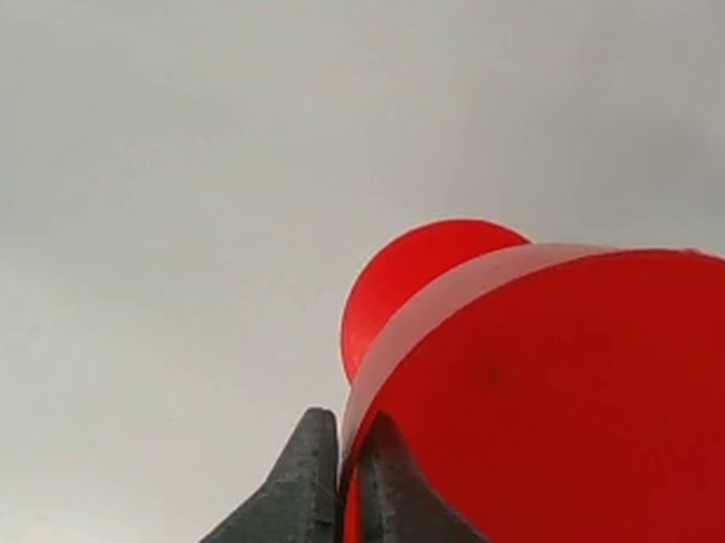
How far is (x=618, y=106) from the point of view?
17.49 inches

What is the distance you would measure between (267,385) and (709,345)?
12.73 inches

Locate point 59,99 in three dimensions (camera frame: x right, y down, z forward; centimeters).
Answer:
(-16.3, -9.2, 49.4)

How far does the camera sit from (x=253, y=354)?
44.9 centimetres

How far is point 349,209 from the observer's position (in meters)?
0.456

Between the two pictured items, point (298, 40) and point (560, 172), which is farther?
point (298, 40)

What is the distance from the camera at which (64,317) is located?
0.469m

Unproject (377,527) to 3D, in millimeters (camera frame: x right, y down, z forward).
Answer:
(2, 27, 94)

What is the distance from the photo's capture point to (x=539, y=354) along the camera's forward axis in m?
0.145

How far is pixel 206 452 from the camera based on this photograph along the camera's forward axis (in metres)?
0.442

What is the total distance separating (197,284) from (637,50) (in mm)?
244

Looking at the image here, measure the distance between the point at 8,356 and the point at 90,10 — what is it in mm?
191

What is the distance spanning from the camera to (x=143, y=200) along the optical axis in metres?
0.474

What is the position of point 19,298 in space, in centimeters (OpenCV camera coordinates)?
(-17.9, 1.4, 47.5)

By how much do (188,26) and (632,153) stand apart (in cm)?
23.8

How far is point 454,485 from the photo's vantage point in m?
0.148

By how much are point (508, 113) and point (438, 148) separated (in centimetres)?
3.8

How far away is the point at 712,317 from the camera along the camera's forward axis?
139mm

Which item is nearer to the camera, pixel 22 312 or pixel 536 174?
pixel 536 174

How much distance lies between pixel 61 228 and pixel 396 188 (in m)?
0.177
